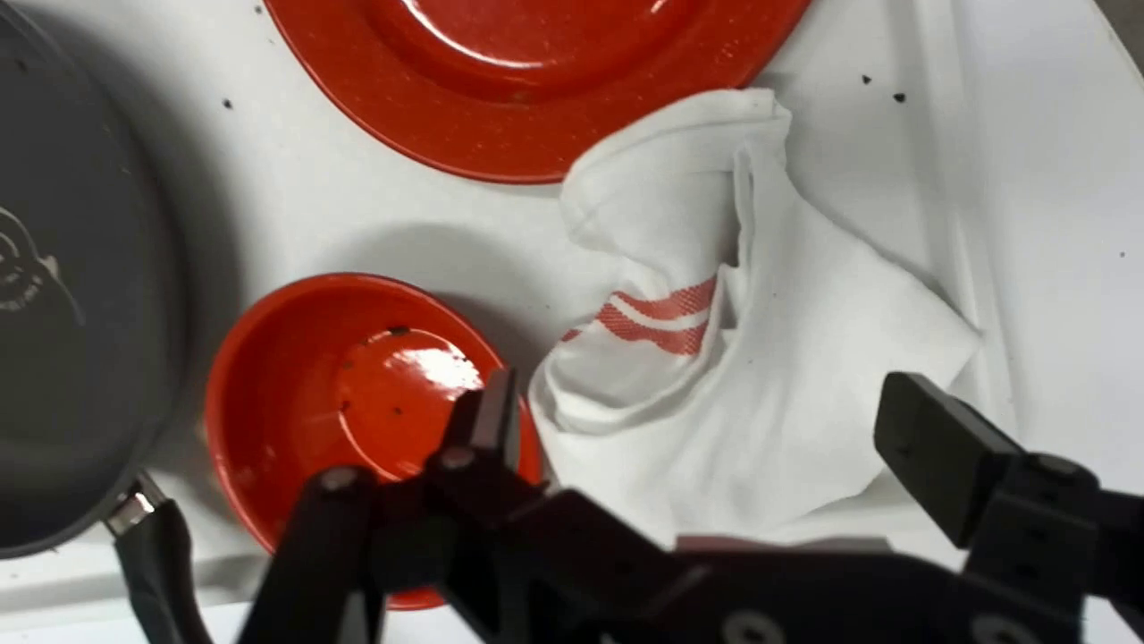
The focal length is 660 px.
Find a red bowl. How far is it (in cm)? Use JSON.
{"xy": [351, 359], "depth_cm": 34.6}
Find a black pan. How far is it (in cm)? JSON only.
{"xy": [93, 298], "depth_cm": 37.2}
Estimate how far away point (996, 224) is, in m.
0.280
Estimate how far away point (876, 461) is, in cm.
29.4
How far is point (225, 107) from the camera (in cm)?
33.3
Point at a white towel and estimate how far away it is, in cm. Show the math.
Pixel: (704, 392)
Opposite edges: (569, 172), (843, 496)
Size in the image = sqrt((843 - 569)^2 + (496 - 172)^2) = 424 px
Physical size: about 19.1 cm
Distance = focal length * physical size / size in the image = 660 * 19.1 / 424 = 29.7 cm
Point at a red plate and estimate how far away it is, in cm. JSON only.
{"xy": [490, 83], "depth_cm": 29.9}
